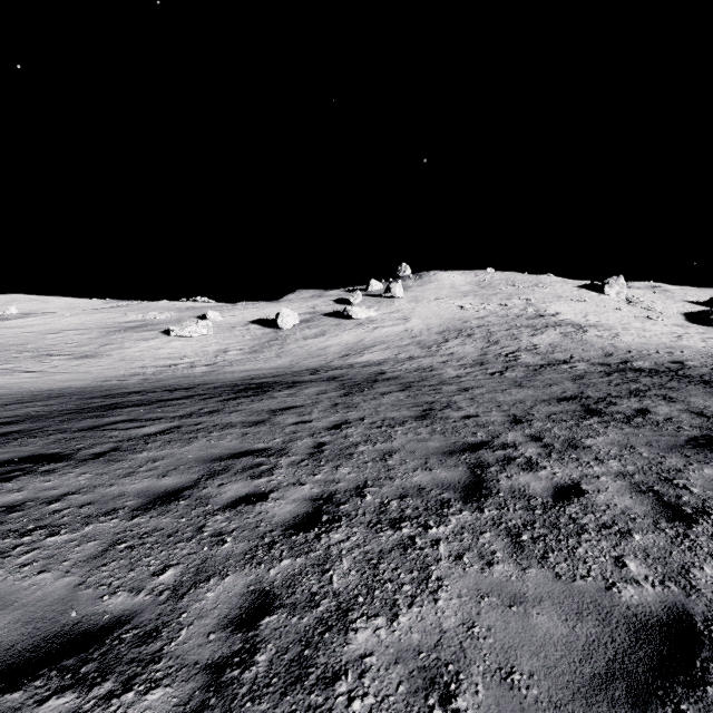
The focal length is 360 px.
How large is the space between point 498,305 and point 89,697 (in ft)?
158

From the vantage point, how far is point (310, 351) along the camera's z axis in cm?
2828

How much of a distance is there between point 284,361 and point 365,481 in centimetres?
2108

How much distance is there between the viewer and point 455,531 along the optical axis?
12.3 feet

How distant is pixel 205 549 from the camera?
3.56 meters

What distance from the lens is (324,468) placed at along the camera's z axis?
5.66m

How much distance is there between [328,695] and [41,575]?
294cm

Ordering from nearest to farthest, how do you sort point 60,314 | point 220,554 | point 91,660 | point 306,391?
point 91,660, point 220,554, point 306,391, point 60,314

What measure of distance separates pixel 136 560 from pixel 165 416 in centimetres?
750

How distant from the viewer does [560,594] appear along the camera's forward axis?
111 inches

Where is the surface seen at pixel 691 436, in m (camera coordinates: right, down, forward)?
(6.22, 1.48, 6.62)

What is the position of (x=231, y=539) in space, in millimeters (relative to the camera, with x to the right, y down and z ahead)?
(-1312, 1919, 3732)

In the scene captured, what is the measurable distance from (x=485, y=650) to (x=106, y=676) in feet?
7.93

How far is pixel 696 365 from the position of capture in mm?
15422

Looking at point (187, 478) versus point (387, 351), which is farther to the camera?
point (387, 351)

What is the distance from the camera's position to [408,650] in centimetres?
236

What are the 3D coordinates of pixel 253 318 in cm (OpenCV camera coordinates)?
(-1214, -453, 4200)

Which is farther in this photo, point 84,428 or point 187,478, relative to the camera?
point 84,428

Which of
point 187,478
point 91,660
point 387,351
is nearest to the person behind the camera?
point 91,660

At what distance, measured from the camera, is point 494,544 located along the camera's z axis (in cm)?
351

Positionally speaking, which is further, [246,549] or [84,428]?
[84,428]

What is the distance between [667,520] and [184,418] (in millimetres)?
10002

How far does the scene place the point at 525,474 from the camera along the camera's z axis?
5168 mm
